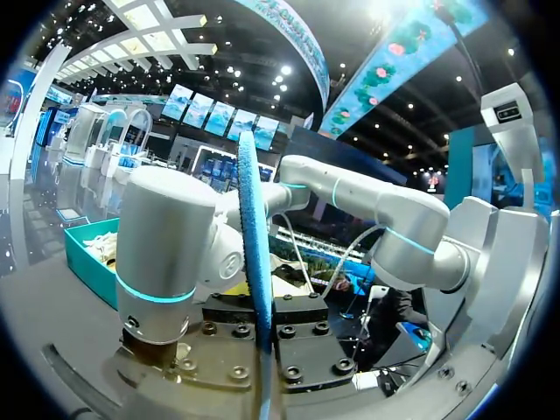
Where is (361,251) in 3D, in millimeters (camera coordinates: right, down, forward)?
(1307, 625, 2479)

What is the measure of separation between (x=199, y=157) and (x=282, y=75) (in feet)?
12.792

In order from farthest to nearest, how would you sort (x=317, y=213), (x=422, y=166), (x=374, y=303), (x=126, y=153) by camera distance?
1. (x=422, y=166)
2. (x=126, y=153)
3. (x=317, y=213)
4. (x=374, y=303)

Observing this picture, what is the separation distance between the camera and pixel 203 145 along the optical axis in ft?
19.522

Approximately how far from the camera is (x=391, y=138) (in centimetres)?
501.0

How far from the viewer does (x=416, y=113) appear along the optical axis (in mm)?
3405

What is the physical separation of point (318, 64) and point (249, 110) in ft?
11.237

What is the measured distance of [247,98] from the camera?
19.480 feet

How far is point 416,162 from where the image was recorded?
530.3 centimetres

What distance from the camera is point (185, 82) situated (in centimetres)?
526.8

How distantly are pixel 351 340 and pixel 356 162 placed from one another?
217.0 centimetres

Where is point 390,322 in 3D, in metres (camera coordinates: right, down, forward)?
(0.818, 0.790, 0.921)

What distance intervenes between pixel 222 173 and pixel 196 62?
400.5cm

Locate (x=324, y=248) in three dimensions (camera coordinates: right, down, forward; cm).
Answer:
(70.1, 54.8, 246.5)

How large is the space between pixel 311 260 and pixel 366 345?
4.262ft

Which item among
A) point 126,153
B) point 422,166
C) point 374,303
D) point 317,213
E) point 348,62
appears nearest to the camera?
point 374,303

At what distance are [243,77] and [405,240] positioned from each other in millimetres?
6281

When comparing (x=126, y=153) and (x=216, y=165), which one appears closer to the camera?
(x=126, y=153)

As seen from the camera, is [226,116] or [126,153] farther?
[226,116]

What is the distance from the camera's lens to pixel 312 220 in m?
2.454

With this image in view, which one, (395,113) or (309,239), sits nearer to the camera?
(309,239)

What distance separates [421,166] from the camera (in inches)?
208.72

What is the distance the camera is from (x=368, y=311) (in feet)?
4.361
